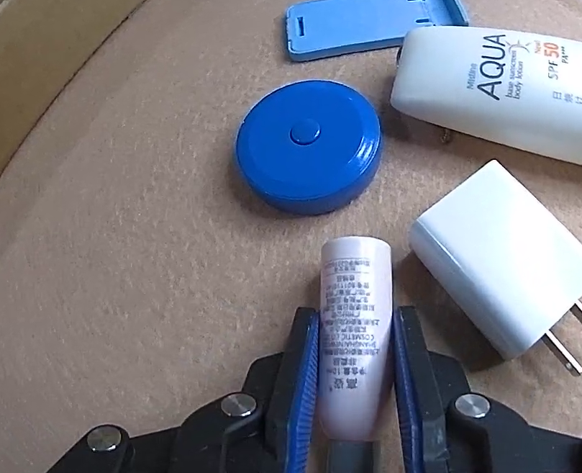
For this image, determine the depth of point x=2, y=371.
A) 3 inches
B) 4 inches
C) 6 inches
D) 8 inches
C
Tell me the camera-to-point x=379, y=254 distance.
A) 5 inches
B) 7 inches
A
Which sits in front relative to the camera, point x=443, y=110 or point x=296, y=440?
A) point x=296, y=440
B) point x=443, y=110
A
